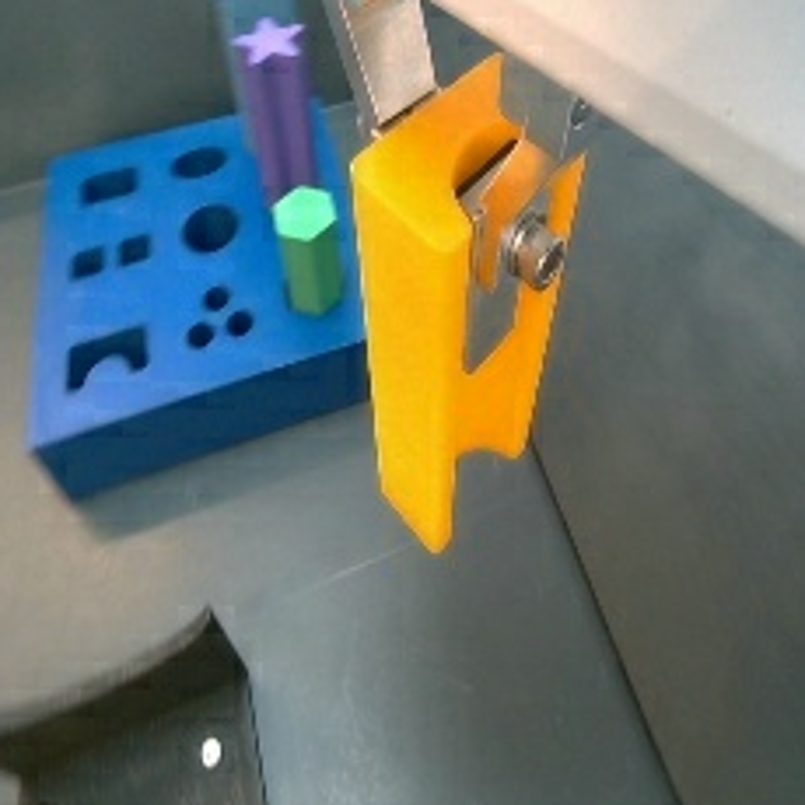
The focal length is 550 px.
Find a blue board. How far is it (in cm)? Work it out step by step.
Pixel: (166, 334)
Endpoints: (147, 139), (219, 446)
Apparent size = √((219 - 147)² + (446 - 139)²) = 315 px
True size ≈ 22.9 cm
Depth = focal length × true size / apparent size = 550 × 22.9 / 315 = 40.0 cm
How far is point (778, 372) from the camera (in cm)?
27.8
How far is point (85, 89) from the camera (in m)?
0.496
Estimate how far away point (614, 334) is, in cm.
34.7
